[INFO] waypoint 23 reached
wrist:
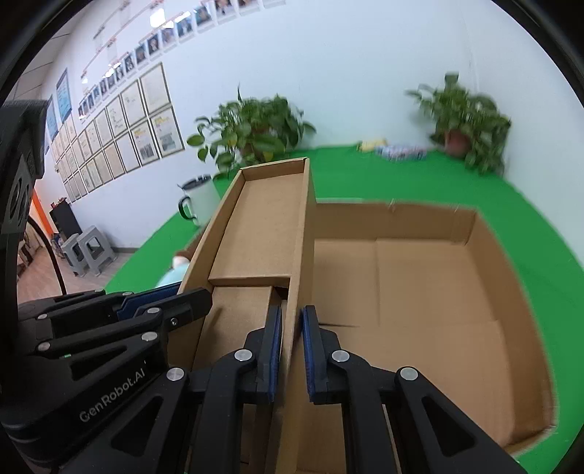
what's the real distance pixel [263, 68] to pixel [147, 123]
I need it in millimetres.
1233 mm.
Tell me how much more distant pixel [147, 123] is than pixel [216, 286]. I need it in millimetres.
1278 mm.
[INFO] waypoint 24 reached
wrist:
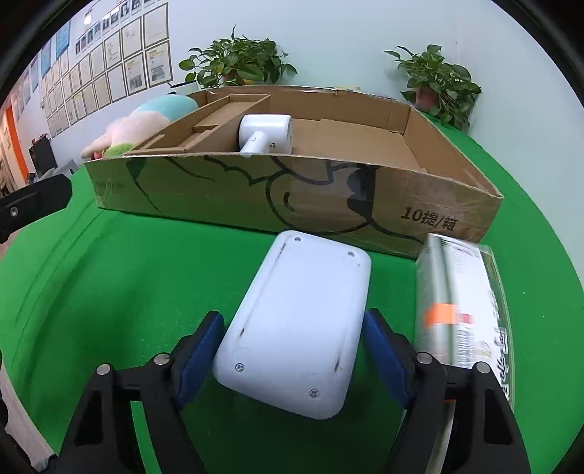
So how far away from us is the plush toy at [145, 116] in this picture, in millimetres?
196 mm.
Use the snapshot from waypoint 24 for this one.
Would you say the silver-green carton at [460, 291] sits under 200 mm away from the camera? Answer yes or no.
Yes.
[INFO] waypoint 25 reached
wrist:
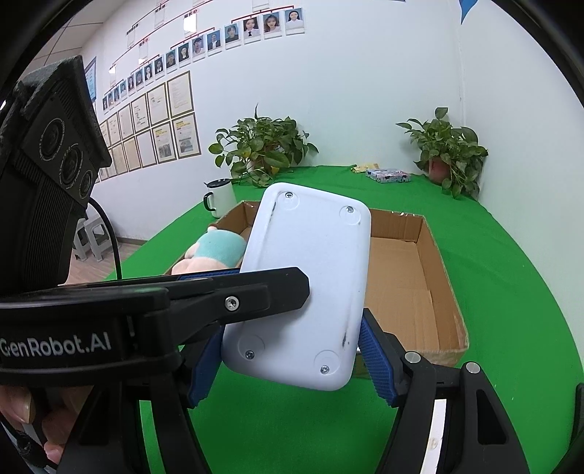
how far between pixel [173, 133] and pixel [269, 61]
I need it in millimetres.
1196 mm.
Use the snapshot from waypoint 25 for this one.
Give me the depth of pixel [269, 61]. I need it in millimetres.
1116 mm.
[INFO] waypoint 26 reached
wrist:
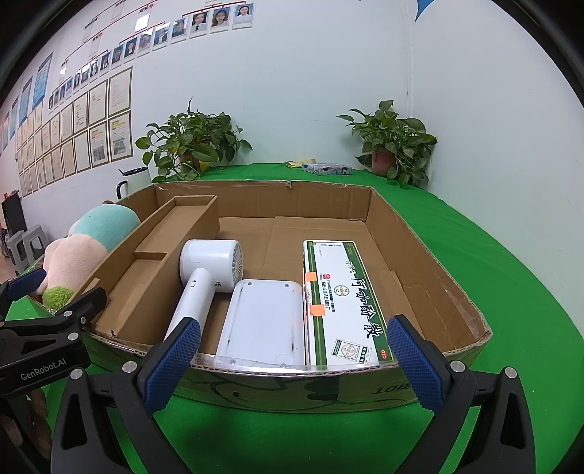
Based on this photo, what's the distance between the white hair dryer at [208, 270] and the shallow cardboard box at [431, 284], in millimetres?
236 mm.
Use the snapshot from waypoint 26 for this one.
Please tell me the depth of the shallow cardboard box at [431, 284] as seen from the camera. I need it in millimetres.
205 mm.
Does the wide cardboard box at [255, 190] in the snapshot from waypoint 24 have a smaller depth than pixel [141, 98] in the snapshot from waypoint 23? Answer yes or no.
Yes.
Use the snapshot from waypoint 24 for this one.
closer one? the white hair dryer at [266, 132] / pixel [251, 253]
Pixel [251, 253].
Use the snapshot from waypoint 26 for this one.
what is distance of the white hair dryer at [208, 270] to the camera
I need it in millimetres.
225 mm.
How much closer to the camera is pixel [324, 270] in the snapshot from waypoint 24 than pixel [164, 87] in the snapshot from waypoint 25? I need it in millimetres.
1338 mm.
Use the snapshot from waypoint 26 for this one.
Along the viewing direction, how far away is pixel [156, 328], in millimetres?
174 mm.
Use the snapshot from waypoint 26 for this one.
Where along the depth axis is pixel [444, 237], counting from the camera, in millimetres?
454 mm.
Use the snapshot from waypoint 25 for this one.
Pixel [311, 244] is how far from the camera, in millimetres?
125 mm.
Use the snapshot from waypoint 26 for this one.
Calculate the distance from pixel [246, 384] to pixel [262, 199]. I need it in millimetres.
362 mm.
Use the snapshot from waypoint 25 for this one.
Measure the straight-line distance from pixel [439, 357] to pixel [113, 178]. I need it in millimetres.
3761 mm.
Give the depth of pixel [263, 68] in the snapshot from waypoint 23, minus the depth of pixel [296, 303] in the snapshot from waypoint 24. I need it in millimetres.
832 mm.
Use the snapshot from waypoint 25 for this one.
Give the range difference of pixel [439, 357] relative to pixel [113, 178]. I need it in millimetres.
-2186 mm.
